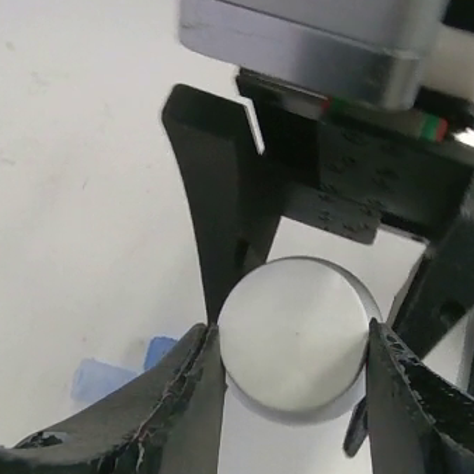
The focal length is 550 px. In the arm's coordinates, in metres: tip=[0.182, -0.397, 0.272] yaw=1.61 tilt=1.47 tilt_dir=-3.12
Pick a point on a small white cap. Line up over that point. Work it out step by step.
Small white cap: at (293, 320)
Going straight down, the gripper lands at: (296, 337)
Gap right in the image ~ -0.003 m
Gap up in the image ~ 0.000 m
Image right, in the arm's axes = (cos(yaw), sin(yaw)) = (cos(1.61), sin(1.61)) = (-0.039, 0.999)
Image up, in the arm's axes = (-sin(yaw), cos(yaw)) = (-0.999, -0.039)
Move = gap right * image right + gap up * image up = -0.003 * (-0.039, 0.999) + 0.000 * (-0.999, -0.039) = (0.000, -0.003) m
New position = tip + move = (0.182, -0.397) + (0.000, -0.003) = (0.182, -0.400) m
Distance to move = sqrt(0.000**2 + (-0.003)**2) = 0.003 m
Already lined up (within 0.02 m)? 0.003 < 0.02, so yes
